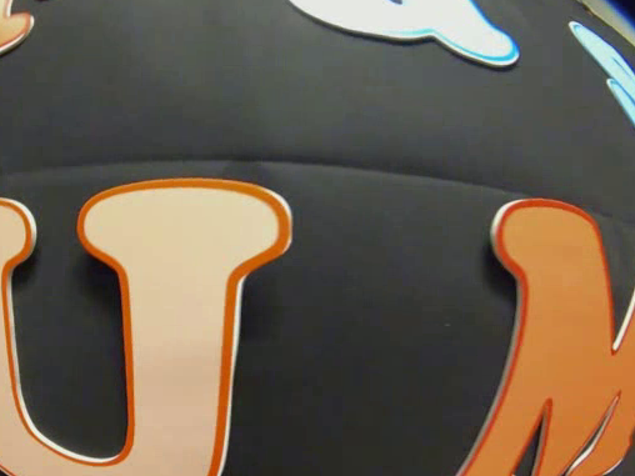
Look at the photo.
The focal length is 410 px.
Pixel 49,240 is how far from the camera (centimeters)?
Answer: 27.6 centimeters
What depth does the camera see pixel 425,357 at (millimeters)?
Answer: 311 millimeters
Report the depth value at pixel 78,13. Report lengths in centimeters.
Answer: 34.1 centimeters
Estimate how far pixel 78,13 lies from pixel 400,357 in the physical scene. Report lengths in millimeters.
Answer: 516 millimeters
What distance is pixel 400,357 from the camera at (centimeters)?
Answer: 30.9 centimeters
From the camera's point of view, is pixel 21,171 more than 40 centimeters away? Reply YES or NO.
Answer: NO
